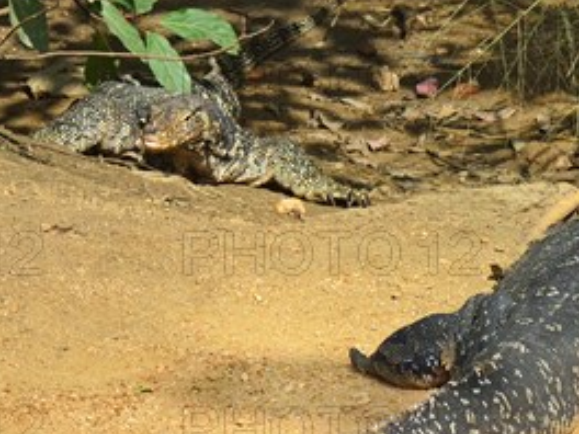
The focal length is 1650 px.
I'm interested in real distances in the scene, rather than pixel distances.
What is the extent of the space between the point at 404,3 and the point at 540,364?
5.86 metres

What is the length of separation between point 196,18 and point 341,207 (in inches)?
82.1

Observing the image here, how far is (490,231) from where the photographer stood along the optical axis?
7.43 m

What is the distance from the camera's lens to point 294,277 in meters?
6.79

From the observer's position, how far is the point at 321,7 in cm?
1113

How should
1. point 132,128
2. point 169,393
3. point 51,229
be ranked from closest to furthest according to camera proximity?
point 169,393
point 51,229
point 132,128

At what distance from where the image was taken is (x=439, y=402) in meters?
5.35

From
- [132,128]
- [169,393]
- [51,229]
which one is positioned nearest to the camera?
[169,393]

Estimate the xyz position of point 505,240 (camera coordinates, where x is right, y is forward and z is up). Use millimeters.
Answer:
(970, 7354, -103)

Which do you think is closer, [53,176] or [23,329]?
[23,329]

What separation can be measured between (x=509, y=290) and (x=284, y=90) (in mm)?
4814

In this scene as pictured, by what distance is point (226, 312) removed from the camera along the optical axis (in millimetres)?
6413

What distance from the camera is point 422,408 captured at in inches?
209

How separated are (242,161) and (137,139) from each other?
1.99 ft

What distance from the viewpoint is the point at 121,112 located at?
9331 millimetres

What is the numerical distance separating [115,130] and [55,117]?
692 millimetres

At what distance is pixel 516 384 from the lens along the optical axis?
5525mm

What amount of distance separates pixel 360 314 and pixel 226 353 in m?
0.74

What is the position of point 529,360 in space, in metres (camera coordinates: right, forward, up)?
(0.83, 5.65, -0.50)

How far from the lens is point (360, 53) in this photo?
10.7 metres

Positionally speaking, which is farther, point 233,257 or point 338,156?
point 338,156

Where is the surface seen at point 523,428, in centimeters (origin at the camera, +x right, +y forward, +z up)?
(78, 547, -71)
